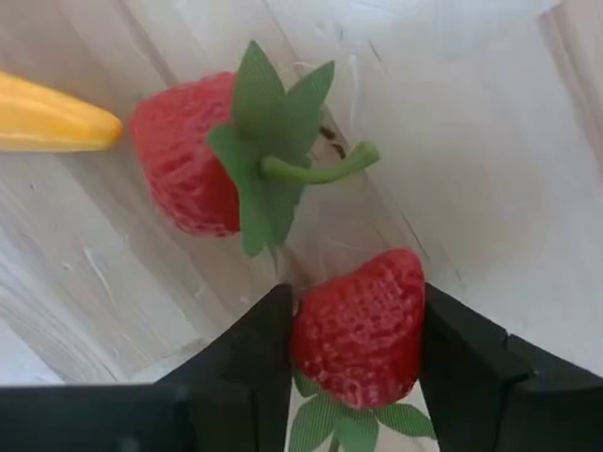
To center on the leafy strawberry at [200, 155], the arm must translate left.
